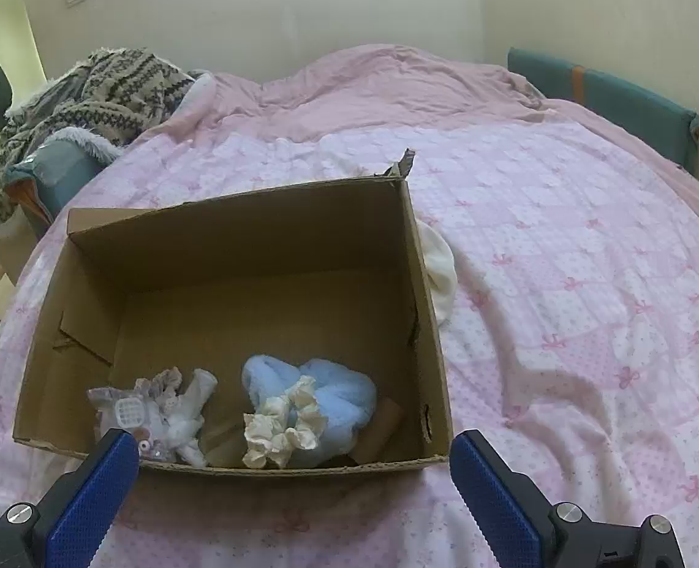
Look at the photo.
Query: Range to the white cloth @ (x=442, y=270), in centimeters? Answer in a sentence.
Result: The depth of the white cloth @ (x=442, y=270) is 36.9cm.
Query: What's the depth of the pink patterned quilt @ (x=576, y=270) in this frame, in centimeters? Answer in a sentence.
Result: The camera sees the pink patterned quilt @ (x=576, y=270) at a depth of 38.5cm.
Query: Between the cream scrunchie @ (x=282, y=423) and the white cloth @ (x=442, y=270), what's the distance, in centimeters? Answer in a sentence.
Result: A string stretched from the cream scrunchie @ (x=282, y=423) to the white cloth @ (x=442, y=270) would measure 23.4cm.
